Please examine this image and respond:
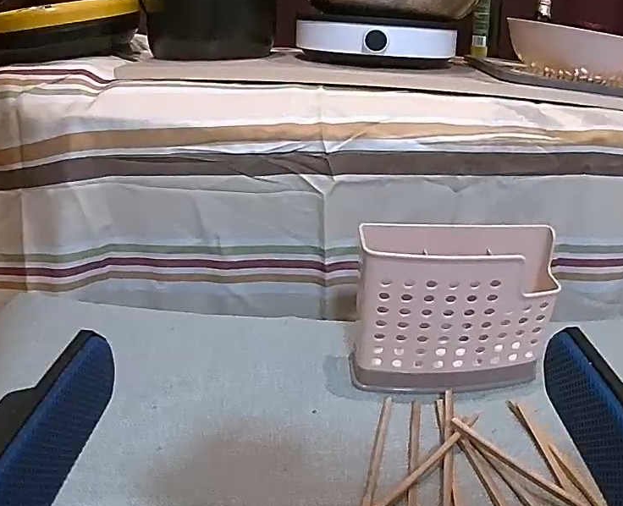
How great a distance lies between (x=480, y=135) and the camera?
0.584 metres

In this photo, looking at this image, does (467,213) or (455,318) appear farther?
(467,213)

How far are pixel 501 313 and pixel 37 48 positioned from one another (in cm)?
72.6

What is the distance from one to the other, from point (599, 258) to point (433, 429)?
38.0 centimetres

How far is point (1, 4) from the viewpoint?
921 millimetres

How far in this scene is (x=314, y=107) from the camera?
61.1 centimetres

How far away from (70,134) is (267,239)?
29.2 centimetres

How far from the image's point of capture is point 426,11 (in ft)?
2.137

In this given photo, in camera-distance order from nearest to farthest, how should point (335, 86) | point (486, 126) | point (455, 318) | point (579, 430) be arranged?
point (579, 430)
point (455, 318)
point (486, 126)
point (335, 86)

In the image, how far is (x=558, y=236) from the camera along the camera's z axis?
627mm

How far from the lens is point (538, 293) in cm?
43.4

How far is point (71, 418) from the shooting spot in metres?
0.097

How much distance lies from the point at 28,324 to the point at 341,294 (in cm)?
39.2

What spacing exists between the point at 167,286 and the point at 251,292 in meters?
0.118

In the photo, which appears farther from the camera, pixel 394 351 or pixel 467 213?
pixel 467 213

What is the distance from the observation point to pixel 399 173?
60.4 centimetres

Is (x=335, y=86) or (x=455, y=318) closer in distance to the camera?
(x=455, y=318)

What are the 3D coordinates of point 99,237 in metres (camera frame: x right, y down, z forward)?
(-0.285, -0.016, 0.664)

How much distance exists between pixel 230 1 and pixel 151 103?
0.217 m

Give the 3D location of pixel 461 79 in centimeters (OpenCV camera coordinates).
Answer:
(20.4, -23.3, 65.7)

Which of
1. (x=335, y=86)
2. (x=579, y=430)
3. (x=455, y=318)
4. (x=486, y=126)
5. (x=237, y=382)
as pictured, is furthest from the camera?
(x=335, y=86)

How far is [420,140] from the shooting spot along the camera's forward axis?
58.9 centimetres

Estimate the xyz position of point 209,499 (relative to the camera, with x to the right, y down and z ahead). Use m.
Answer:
(-0.076, 0.186, 0.355)
